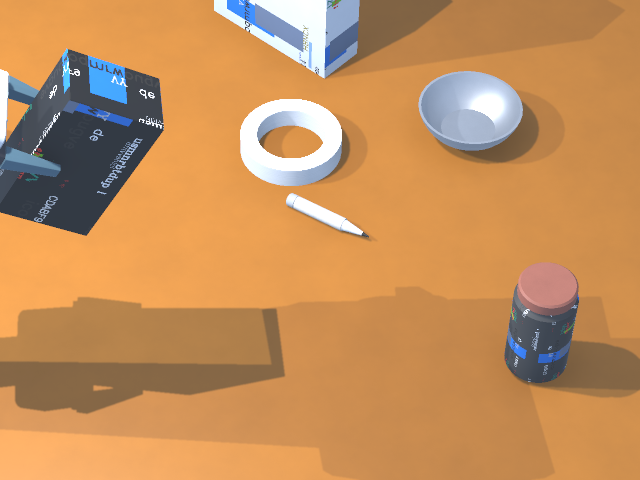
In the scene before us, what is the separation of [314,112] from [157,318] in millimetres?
324

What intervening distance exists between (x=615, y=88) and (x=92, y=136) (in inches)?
29.46

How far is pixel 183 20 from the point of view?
2.151m

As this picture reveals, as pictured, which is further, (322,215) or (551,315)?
(322,215)

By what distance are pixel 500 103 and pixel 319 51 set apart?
21.6 centimetres

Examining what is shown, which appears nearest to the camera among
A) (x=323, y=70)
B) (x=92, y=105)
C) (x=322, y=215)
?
(x=92, y=105)

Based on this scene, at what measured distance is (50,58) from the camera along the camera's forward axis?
2102 mm

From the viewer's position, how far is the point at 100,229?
6.317 feet

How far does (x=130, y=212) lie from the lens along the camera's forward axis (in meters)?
1.943

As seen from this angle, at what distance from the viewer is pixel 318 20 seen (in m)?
2.030

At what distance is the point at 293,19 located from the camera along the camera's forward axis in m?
2.062

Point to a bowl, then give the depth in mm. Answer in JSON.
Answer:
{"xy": [470, 110], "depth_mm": 2052}

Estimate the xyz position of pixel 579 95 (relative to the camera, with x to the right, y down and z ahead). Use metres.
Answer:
(0.300, -0.167, 2.078)

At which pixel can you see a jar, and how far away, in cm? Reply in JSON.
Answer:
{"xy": [541, 322], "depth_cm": 172.2}

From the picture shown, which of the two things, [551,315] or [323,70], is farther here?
[323,70]

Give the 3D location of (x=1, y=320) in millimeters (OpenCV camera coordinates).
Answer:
(-326, 82, 1840)

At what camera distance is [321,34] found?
6.699 ft

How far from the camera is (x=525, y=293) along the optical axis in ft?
5.636

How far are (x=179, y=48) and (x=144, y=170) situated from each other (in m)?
0.202
